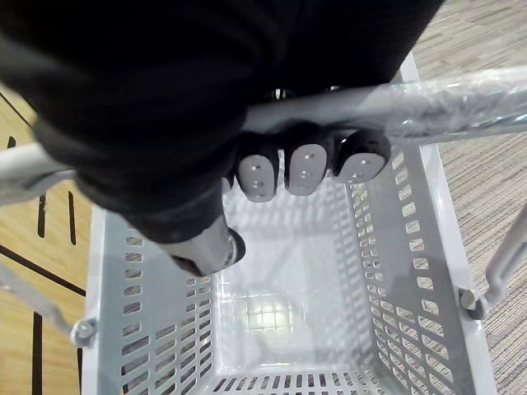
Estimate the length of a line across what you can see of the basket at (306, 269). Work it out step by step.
Actual size: about 23.0 cm
Edges: (89, 269), (468, 269)
Size in the image = 468 - 89 = 379 px
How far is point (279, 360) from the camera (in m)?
0.306
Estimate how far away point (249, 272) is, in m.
0.336
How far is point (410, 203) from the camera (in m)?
0.182
